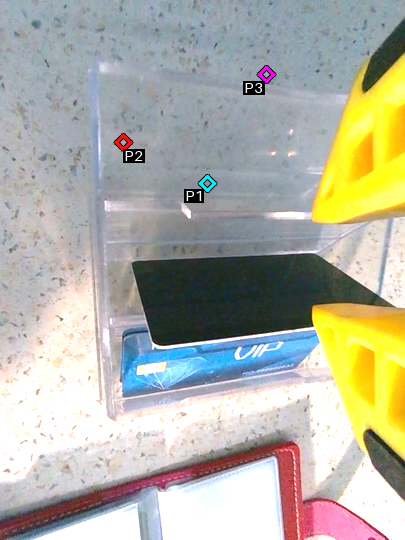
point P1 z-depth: 15.5 cm
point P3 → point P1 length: 6.3 cm
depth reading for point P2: 14.2 cm
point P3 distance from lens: 16.1 cm
